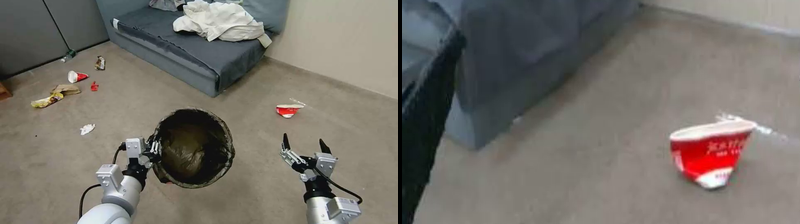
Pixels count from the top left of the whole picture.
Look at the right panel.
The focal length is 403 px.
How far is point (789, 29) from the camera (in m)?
1.171
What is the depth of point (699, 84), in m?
1.009
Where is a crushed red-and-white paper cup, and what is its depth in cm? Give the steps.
Location: (710, 151)
Opposite edges: (682, 128), (737, 160)
Apparent size = sqrt((737 - 682)**2 + (160 - 128)**2) = 64 px
True size ~ 11.2 cm
Depth = focal length * true size / apparent size = 403 * 11.2 / 64 = 70.5 cm
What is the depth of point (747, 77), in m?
1.017
